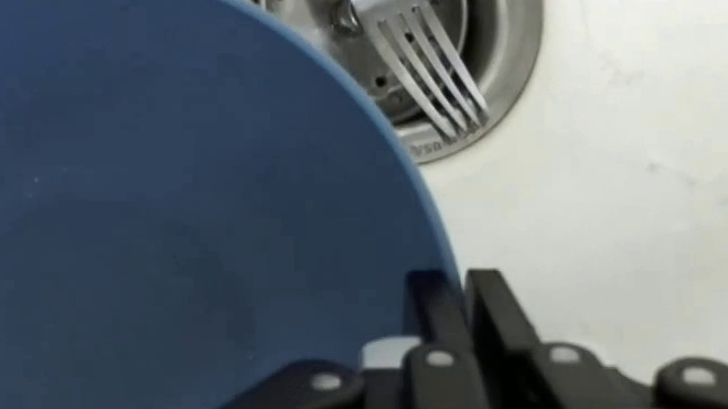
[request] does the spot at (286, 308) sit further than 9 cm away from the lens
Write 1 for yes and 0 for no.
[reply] 1
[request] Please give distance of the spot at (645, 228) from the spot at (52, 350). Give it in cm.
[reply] 19.0
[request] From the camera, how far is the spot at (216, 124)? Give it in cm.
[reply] 20.6
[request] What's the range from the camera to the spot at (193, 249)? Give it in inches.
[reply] 8.4
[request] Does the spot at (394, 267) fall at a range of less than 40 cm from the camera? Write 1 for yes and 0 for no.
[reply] 1
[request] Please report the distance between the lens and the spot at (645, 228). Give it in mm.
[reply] 275
